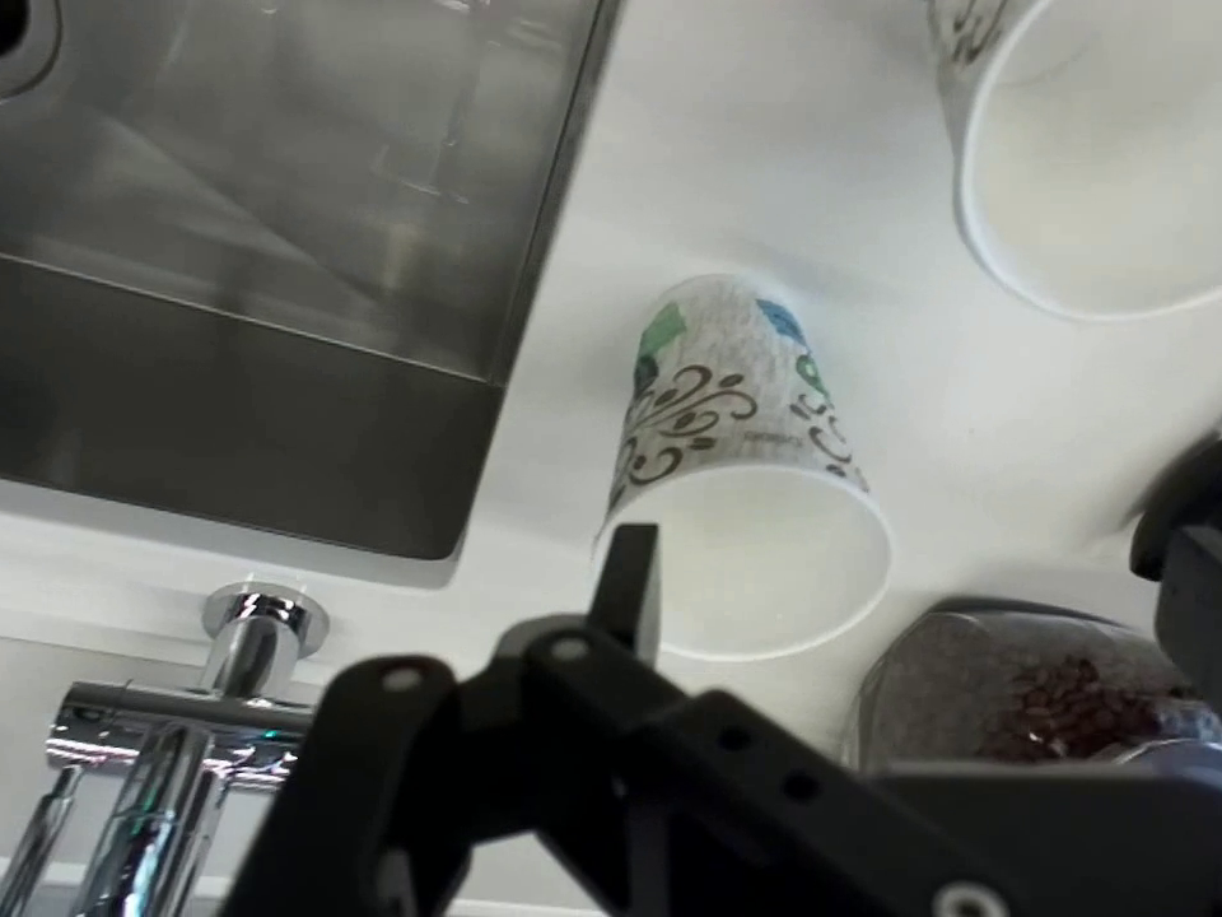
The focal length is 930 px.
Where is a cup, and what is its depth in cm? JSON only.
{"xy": [738, 473], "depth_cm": 23.7}
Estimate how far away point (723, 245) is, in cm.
32.7
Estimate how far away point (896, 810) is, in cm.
7.8
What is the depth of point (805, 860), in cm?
7.5
